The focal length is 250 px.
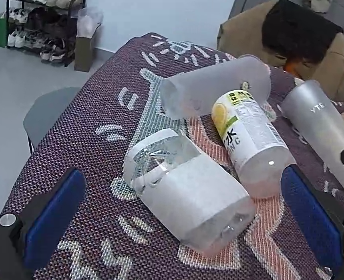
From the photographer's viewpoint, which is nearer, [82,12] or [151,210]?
[151,210]

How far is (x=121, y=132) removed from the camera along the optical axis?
27.6 cm

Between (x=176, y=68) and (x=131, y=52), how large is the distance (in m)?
0.081

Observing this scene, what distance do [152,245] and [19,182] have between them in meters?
0.125

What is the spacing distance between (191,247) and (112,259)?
2.58 inches

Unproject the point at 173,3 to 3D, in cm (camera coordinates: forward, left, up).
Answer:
(148.7, -0.2, 91.8)

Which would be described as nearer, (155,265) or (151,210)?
(155,265)

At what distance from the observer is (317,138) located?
341 millimetres

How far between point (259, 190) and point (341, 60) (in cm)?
78.4

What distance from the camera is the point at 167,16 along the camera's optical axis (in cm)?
155.5

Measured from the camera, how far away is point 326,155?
0.329m

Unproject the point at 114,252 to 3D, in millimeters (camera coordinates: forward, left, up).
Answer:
(185, 47, -94)

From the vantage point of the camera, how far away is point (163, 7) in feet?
4.980

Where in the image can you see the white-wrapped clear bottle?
(188, 195)

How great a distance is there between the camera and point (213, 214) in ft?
0.553

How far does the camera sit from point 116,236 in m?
0.196

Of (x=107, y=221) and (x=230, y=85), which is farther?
(x=230, y=85)

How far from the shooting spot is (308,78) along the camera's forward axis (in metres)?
0.829
